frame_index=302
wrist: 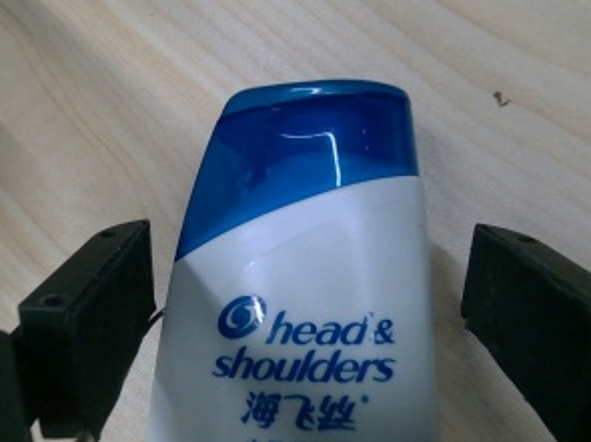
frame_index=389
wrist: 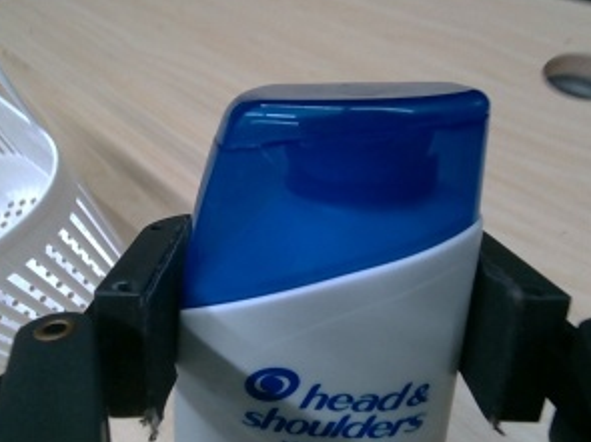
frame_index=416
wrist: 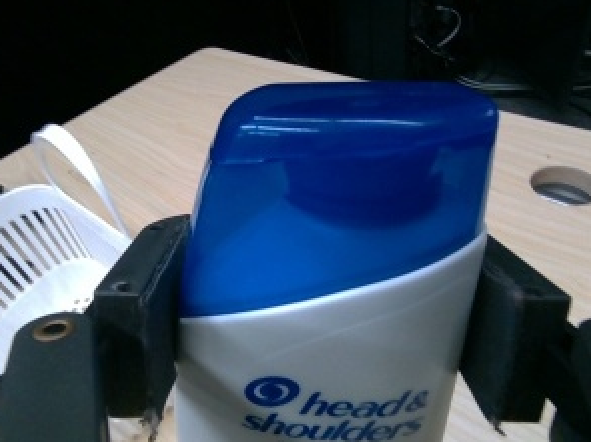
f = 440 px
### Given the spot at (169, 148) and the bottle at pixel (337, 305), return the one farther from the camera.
the spot at (169, 148)

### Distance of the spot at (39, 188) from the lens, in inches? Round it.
11 inches

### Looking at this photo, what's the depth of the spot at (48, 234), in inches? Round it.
12 inches

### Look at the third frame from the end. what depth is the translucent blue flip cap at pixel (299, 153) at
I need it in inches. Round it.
3 inches

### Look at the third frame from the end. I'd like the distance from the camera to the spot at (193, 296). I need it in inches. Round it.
3 inches

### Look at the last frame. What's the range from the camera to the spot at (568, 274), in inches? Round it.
12 inches

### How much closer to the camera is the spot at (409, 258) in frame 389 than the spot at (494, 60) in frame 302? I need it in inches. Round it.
2 inches

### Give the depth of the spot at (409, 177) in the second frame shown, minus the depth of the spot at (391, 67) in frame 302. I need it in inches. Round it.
-2 inches

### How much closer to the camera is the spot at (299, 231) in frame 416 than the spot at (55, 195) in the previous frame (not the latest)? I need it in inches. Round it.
4 inches

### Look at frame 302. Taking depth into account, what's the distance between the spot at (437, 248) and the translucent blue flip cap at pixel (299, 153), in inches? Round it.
2 inches

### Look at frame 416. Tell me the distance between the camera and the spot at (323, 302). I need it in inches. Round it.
3 inches

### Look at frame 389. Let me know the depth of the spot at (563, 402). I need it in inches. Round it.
3 inches

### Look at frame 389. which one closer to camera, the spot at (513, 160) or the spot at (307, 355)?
the spot at (307, 355)

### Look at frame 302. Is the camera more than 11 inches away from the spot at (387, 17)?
nope

